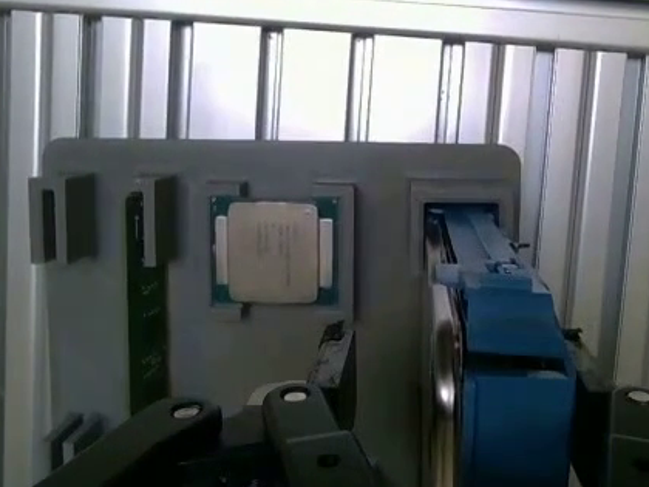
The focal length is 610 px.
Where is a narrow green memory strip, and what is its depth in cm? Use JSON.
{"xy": [144, 280], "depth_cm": 25.6}
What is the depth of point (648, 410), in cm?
10.8
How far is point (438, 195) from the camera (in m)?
0.248
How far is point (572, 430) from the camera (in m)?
0.117
